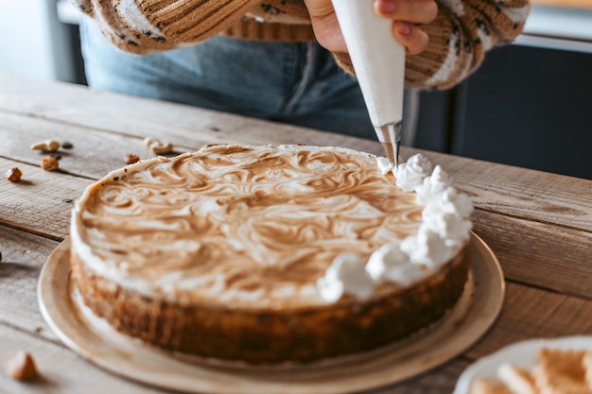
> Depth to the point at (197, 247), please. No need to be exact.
0.67m
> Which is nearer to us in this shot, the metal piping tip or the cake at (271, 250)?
the cake
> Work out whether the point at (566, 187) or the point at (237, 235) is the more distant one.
the point at (566, 187)
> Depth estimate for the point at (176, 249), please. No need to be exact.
0.67m
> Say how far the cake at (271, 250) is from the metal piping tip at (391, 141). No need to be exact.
0.16m
